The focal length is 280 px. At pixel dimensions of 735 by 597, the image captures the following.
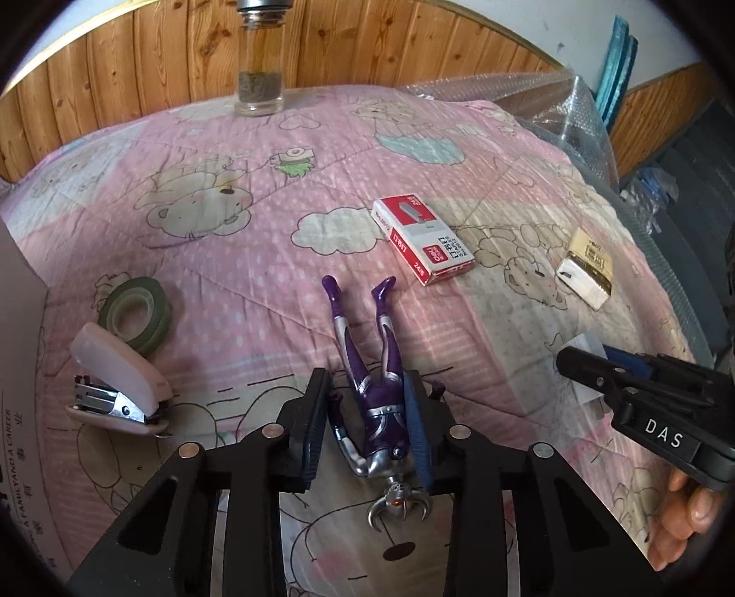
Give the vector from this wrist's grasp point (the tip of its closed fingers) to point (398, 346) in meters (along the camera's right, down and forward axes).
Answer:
(0.017, -0.015, 0.003)

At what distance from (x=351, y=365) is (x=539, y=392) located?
111mm

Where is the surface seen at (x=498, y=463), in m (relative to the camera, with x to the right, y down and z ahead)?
(0.039, 0.046, 0.066)

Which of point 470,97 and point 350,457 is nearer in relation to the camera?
point 350,457

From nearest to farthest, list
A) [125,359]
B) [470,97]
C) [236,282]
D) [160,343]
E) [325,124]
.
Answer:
[125,359] → [160,343] → [236,282] → [325,124] → [470,97]

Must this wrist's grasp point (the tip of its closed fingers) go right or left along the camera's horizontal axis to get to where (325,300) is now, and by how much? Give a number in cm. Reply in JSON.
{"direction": "left", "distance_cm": 1.9}

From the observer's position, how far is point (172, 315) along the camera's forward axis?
0.414 feet

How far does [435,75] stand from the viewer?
41.3cm

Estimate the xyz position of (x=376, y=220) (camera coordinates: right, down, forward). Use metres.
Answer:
(0.009, -0.057, 0.188)

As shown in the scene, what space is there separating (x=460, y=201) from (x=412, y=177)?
0.157 feet

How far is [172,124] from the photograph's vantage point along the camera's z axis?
0.254 metres

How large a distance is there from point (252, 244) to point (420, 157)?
0.650ft

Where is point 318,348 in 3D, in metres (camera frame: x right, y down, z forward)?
(-0.022, 0.021, 0.132)

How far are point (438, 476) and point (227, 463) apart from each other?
2.29 inches

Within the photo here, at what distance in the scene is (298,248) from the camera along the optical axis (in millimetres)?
164

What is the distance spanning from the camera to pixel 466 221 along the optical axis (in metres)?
0.210

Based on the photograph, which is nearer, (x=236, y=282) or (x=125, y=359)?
(x=125, y=359)

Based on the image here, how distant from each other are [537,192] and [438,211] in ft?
0.600

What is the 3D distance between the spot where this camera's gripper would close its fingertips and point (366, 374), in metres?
0.011

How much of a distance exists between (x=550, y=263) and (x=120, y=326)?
311 mm

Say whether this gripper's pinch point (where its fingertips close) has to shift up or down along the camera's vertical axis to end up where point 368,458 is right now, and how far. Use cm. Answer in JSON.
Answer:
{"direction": "down", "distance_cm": 2.6}

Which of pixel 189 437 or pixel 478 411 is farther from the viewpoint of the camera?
pixel 478 411

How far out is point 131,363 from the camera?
0.086 metres

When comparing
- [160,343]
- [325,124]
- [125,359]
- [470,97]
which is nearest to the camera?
[125,359]

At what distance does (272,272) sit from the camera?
152 millimetres

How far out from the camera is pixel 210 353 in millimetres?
120

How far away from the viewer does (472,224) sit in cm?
20.9
